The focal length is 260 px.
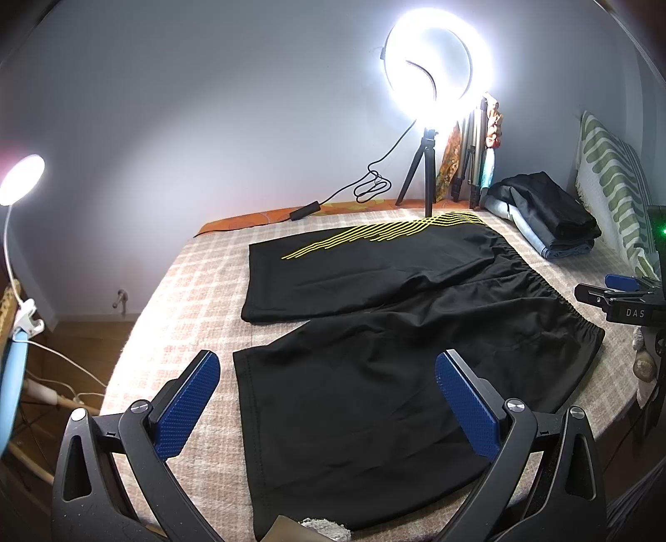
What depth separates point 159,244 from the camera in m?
0.61

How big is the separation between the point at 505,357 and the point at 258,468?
26.8 cm

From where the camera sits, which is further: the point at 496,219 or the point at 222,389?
the point at 496,219

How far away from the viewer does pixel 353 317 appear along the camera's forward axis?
268 millimetres

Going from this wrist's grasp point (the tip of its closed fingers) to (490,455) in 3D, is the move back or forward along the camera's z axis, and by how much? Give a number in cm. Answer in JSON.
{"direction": "back", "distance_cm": 7.7}

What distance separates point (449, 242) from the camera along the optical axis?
0.42m

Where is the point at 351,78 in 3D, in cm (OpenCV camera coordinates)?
(4.7, -42.5, 42.4)

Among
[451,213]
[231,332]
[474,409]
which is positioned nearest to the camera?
[474,409]

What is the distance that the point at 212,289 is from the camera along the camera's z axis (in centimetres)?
36.0

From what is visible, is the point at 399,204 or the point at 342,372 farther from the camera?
the point at 399,204

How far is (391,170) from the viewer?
55.4 centimetres

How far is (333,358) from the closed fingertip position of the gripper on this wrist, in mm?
124

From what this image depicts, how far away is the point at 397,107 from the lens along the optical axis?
0.47 m

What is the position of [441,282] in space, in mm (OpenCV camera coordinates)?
(145, 6, 309)

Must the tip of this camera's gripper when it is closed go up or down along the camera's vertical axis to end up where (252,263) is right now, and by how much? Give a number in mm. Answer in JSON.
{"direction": "up", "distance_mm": 57}

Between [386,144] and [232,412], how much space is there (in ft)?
1.90

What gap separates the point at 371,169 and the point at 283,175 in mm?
203

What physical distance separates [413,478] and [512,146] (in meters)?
0.79

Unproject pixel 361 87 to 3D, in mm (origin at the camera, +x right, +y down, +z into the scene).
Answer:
(69, -410, 437)

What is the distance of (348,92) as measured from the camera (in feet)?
1.46

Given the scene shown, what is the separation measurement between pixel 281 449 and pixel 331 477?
1.92 inches

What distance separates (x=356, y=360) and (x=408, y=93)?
0.46 m

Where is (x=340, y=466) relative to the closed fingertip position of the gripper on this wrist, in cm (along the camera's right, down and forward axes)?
(0.9, 11.6, 3.4)

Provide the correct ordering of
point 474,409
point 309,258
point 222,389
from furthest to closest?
point 309,258 > point 222,389 > point 474,409

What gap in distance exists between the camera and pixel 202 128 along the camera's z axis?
1.503 ft

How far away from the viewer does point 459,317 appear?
253 mm

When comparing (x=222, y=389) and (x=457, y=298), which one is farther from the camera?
(x=457, y=298)
